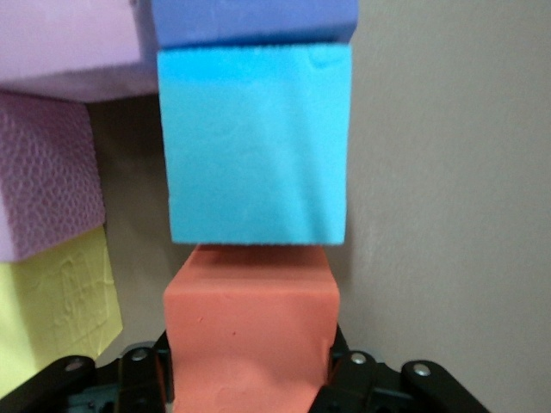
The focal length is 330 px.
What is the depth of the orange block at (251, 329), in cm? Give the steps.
Real size ≈ 5.9 cm
Edges: (167, 329), (335, 329)
Apparent size = 335 - 167 = 168 px
Distance = focal length * real size / apparent size = 330 * 5.9 / 168 = 11.6 cm
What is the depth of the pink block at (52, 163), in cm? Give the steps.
Real size ≈ 6.0 cm
Edges: (52, 100), (52, 246)
Apparent size = 246 - 100 = 146 px
Distance = focal length * real size / apparent size = 330 * 6.0 / 146 = 13.6 cm
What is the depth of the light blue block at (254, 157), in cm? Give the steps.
Real size ≈ 6.0 cm
Edges: (254, 47), (254, 243)
Apparent size = 243 - 47 = 196 px
Distance = focal length * real size / apparent size = 330 * 6.0 / 196 = 10.1 cm
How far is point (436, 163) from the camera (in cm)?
15.7
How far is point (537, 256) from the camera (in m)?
0.163
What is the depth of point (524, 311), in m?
0.169
